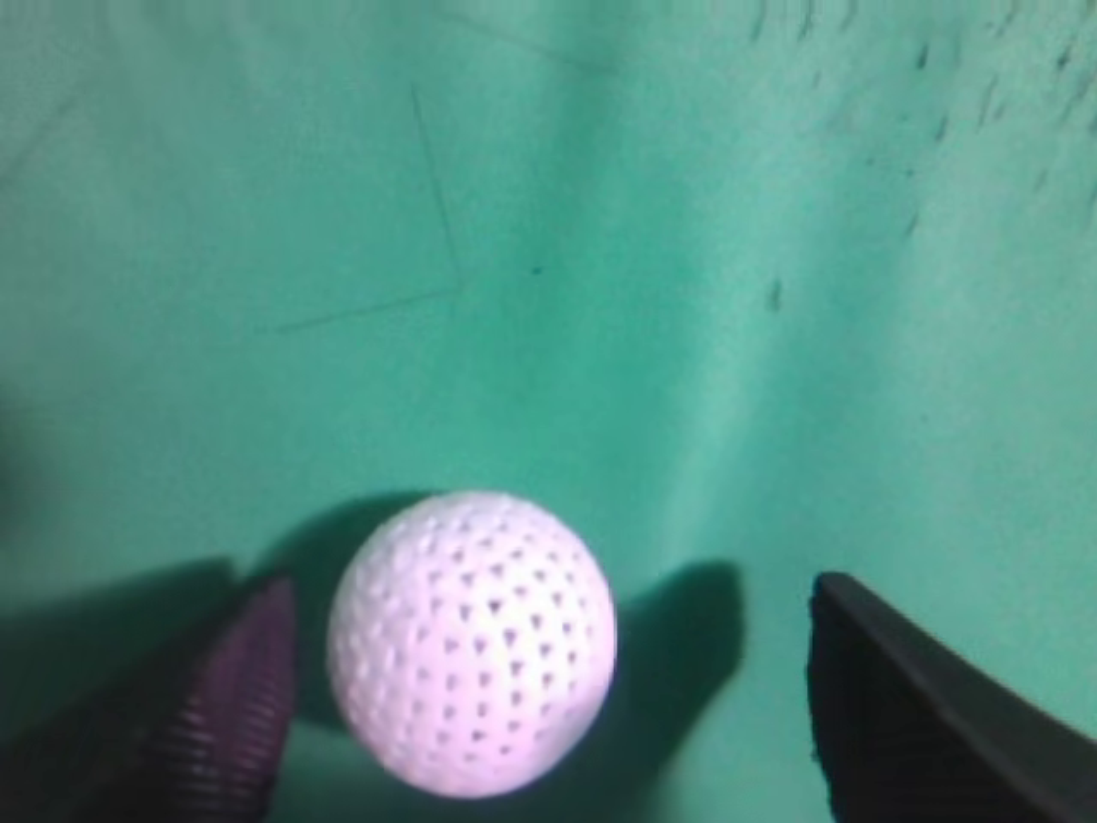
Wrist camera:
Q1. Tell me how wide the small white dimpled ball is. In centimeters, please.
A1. 4.0 cm.

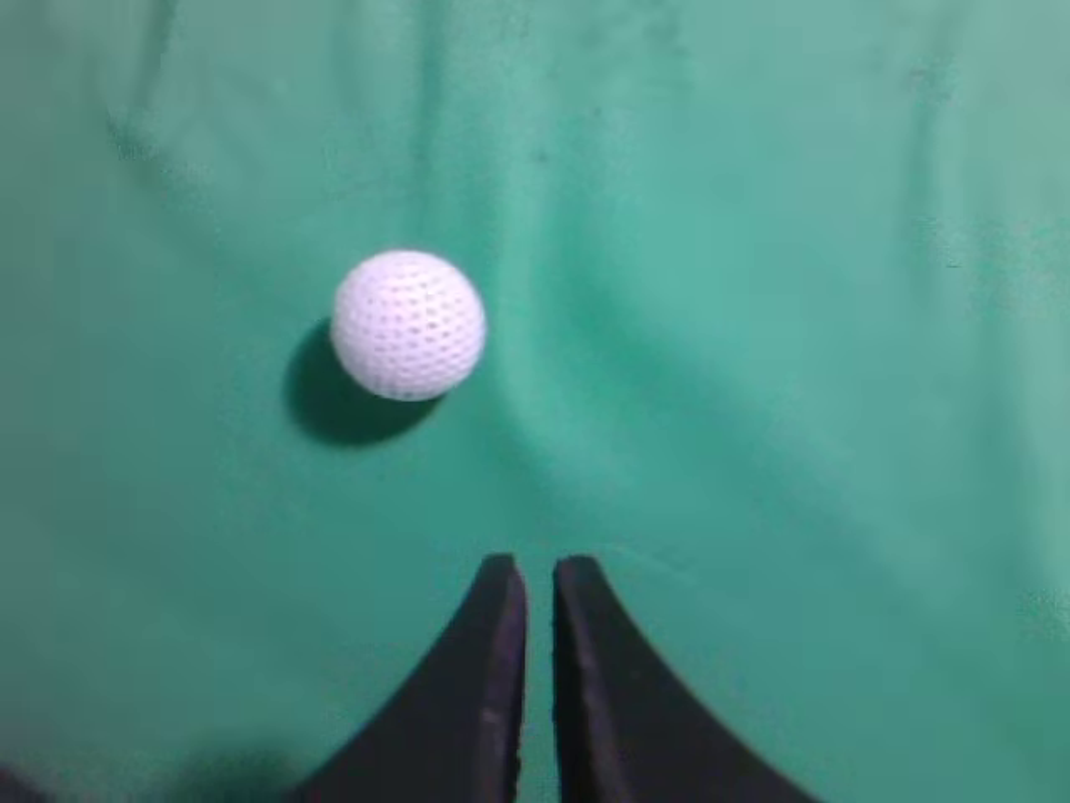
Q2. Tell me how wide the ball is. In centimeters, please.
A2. 4.0 cm.

